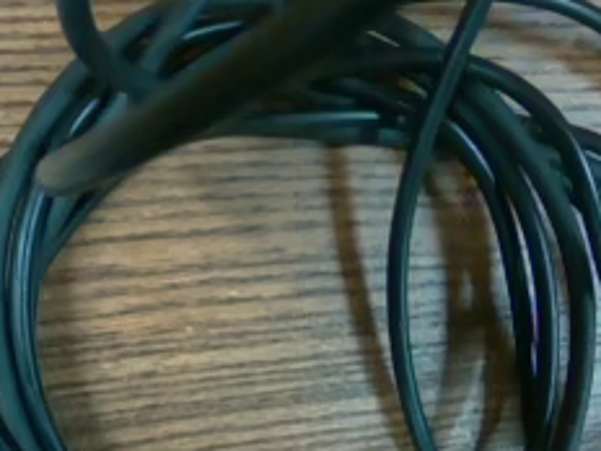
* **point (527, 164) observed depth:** 5.6 inches
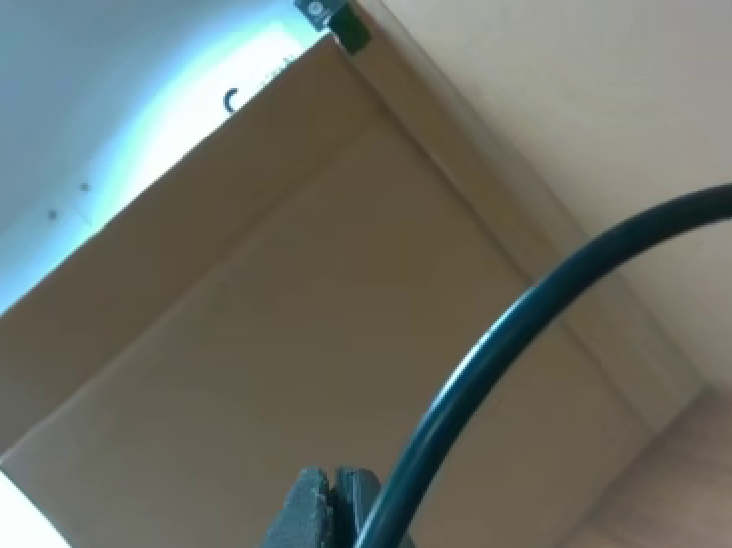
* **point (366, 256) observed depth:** 35.3 inches
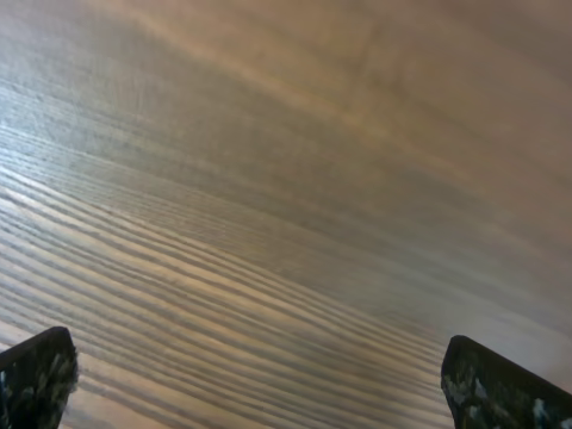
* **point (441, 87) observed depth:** 13.2 inches
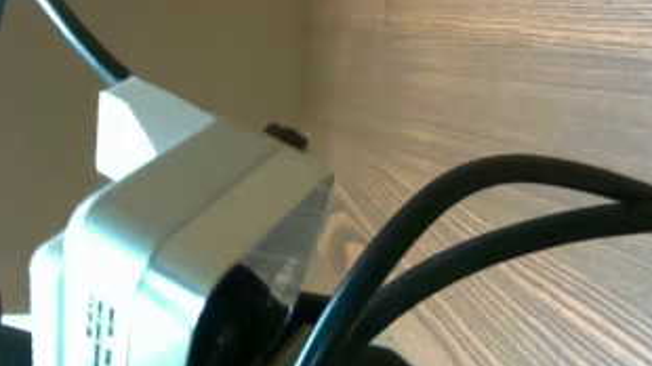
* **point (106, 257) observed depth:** 3.6 inches
